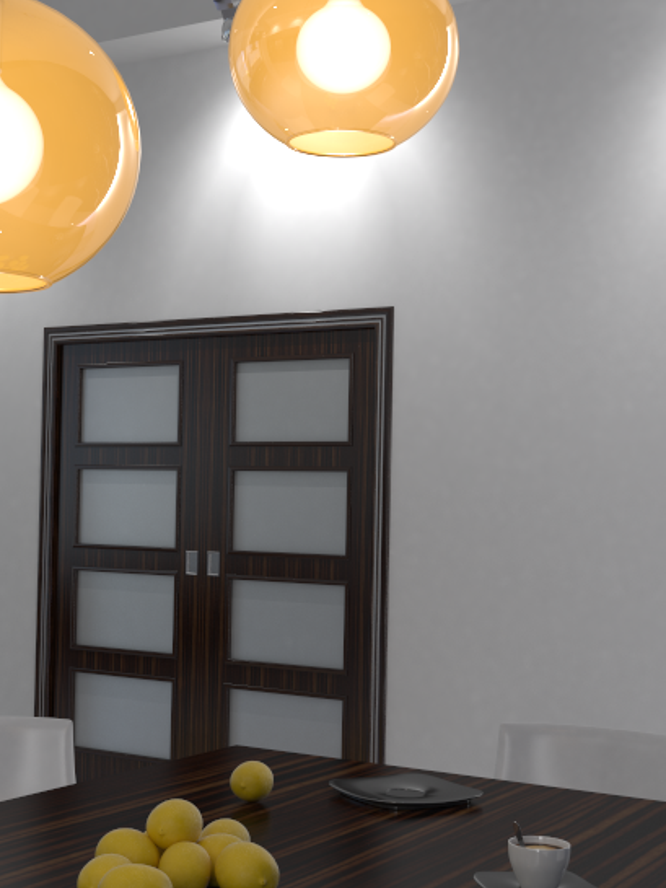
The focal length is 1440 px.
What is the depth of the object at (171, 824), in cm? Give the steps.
Endpoints: (146, 824), (202, 824)
Actual span ≈ 7.5 cm
Span in the image = 202 - 146 = 56 px
Distance = focal length · actual span / span in the image = 1440 · 7.5 / 56 = 192.9 cm
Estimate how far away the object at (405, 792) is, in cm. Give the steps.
Endpoints: (336, 790), (479, 790)
Actual span ≈ 25.2 cm
Span in the image = 479 - 336 = 143 px
Distance = focal length · actual span / span in the image = 1440 · 25.2 / 143 = 253.8 cm
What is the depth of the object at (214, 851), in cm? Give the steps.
Endpoints: (237, 836), (209, 886)
Actual span ≈ 7.7 cm
Span in the image = √((237 - 209)² + (886 - 836)²) = 57 px
Distance = focal length · actual span / span in the image = 1440 · 7.7 / 57 = 194.5 cm
